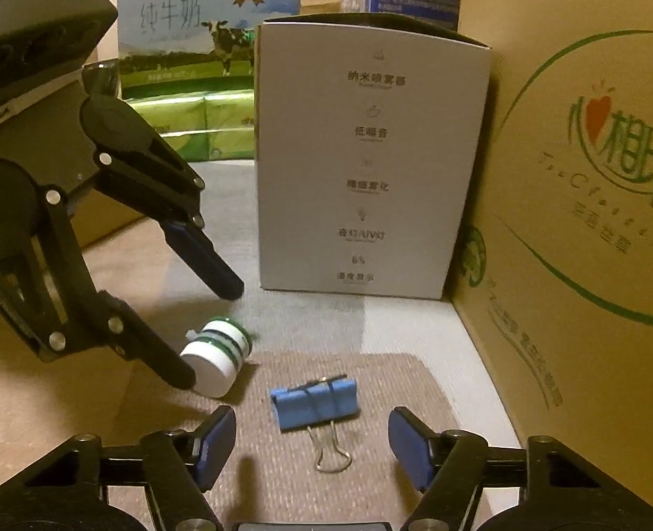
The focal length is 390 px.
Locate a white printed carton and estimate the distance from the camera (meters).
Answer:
[374, 165], 0.229 meters

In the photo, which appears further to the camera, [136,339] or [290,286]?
[290,286]

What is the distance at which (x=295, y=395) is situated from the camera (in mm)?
176

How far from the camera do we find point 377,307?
0.265m

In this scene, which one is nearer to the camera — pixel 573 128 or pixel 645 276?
pixel 645 276

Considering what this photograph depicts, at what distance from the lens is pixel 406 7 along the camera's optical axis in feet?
0.932

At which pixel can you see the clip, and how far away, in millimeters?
[315, 403], 178 millimeters

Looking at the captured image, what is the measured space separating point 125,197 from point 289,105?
10.2 cm

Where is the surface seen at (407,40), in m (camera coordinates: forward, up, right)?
(0.190, 0.125, 0.044)

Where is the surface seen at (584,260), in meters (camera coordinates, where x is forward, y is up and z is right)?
(0.138, 0.006, 0.105)

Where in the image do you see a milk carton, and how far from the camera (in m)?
(207, 27), 0.474 m

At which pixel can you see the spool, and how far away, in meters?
(217,356), 0.180 meters

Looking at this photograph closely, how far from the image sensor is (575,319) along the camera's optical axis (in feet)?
0.465

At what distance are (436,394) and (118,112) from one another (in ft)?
0.756

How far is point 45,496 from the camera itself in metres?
0.049

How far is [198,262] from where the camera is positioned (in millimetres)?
206

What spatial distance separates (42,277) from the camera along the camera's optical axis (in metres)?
0.121

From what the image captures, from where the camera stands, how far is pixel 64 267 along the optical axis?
0.427 feet

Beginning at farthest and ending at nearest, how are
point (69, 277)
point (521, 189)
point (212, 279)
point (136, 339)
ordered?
point (212, 279)
point (521, 189)
point (136, 339)
point (69, 277)

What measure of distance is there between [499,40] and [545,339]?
0.557 ft

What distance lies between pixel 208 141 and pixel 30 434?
0.440 m
